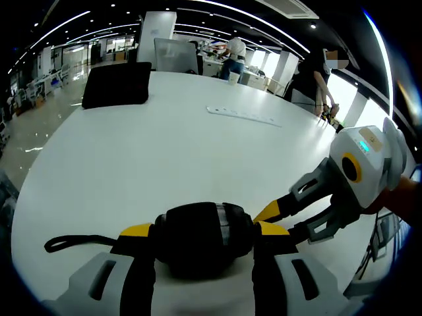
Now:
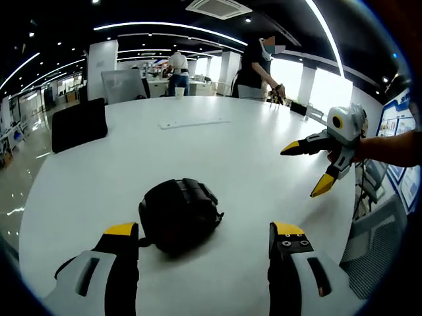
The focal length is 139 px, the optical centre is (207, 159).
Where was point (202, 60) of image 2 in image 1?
[260, 53]
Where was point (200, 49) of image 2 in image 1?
[260, 42]
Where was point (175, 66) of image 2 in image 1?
[233, 51]
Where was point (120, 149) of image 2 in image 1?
[156, 121]
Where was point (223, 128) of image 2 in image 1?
[271, 131]
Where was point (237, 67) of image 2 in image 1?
[293, 70]
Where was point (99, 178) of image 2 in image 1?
[123, 148]
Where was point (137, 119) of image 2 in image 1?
[183, 93]
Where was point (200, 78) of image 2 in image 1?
[254, 70]
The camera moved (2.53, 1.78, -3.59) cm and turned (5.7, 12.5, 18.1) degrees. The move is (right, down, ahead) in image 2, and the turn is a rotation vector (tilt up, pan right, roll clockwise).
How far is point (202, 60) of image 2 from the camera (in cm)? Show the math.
In image 1: (260, 53)
Lens distortion: too large to triangulate
Estimated depth ≈ 557.2 cm
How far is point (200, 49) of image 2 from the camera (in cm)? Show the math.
In image 1: (260, 42)
Lens distortion: too large to triangulate
Estimated depth ≈ 508.9 cm
